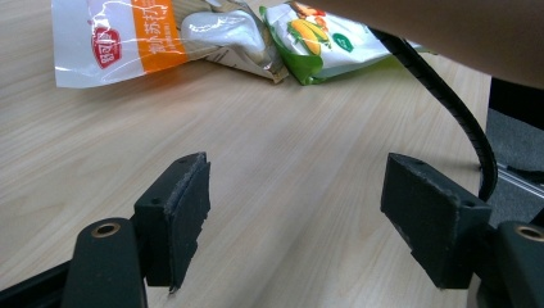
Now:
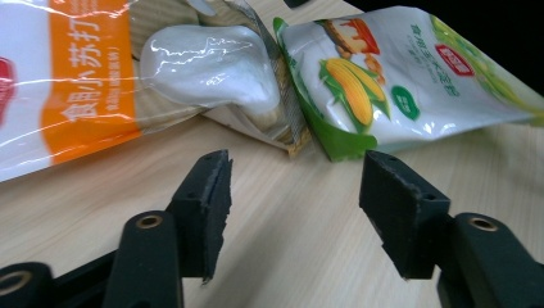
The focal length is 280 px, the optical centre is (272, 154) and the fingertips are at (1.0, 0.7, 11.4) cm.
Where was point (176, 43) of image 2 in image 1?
[200, 20]
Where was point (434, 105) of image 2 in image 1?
[364, 44]
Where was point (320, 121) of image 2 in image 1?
[289, 54]
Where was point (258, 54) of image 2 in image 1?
[250, 23]
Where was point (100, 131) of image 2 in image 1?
[168, 60]
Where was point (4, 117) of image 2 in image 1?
[120, 55]
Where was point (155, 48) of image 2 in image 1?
[189, 23]
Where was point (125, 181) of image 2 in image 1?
[178, 95]
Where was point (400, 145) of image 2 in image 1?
[343, 68]
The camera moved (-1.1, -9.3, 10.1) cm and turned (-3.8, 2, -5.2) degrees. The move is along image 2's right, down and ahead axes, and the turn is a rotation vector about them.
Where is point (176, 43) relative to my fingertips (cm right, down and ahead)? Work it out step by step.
Same point in image 1: (200, 20)
Lens distortion: small
Without the rotation = (200, 20) rotated by (3.8, -2, 5.2) degrees = (201, -12)
Parallax in y = -12 - 43 = -55 px
Pixels from centre = -12 - 154 = -166 px
Depth = (focal length * move down - pixels from centre * move ahead) / parallax = (280 * (-9.3) - (-166) * 10.1) / (-55) = (-2604 - (-1676.6)) / (-55) = -927.4 / (-55) = 16.9 cm
Right of the camera = (x - centre x) * depth / focal length = (176 - 272) * 16.9 / 280 = -5.8 cm
Down from the camera = (y - centre y) * depth / focal length = (43 - 154) * 16.9 / 280 = -6.7 cm
From the fingertips = (right, down, depth) - fingertips = (-5.8, -6.7, 16.9) - (1.0, 0.7, 11.4) = (-6.8, -7.4, 5.5) cm
Between the fingers? no
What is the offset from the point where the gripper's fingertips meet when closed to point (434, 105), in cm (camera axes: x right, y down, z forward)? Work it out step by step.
Same point in image 1: (364, 44)
Lens distortion: small
Without the rotation = (364, 44) rotated by (3.8, -2, 5.2) degrees = (366, 32)
Parallax in y = 32 - 105 = -73 px
Pixels from centre = 32 - 154 = -122 px
Depth = (focal length * move down - pixels from centre * move ahead) / parallax = (280 * (-9.3) - (-122) * 10.1) / (-73) = (-2604 - (-1232.2)) / (-73) = -1371.8 / (-73) = 18.8 cm
Right of the camera = (x - centre x) * depth / focal length = (434 - 272) * 18.8 / 280 = 10.9 cm
Down from the camera = (y - centre y) * depth / focal length = (105 - 154) * 18.8 / 280 = -3.3 cm
From the fingertips = (right, down, depth) - fingertips = (10.9, -3.3, 18.8) - (1.0, 0.7, 11.4) = (9.9, -4.0, 7.4) cm
Between the fingers? no
